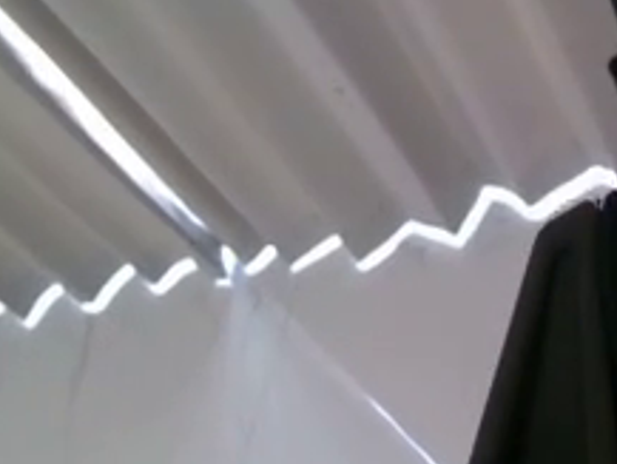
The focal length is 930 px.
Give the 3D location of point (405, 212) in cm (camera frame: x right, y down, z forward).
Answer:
(17.7, -3.7, 168.7)

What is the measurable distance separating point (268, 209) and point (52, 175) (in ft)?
1.328

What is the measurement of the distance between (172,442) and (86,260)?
0.486 meters

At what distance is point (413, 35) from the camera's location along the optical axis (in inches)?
55.73

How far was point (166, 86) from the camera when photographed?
5.299ft

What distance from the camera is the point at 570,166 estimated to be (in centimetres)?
153.5

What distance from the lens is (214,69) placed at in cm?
155.8

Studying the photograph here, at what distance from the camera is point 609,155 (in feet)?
4.831

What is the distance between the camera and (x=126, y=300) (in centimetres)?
205.2

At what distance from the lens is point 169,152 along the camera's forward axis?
1.768m

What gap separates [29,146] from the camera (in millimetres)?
1814

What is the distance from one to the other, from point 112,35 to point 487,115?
23.56 inches

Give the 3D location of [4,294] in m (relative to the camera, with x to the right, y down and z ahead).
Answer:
(-0.629, 0.136, 2.173)

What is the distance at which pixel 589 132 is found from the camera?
1.457 metres

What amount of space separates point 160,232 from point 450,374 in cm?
71.1

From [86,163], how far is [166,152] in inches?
6.22

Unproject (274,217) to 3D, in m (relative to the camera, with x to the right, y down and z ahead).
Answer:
(-0.055, -0.027, 1.803)

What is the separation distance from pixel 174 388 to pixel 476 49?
863 millimetres
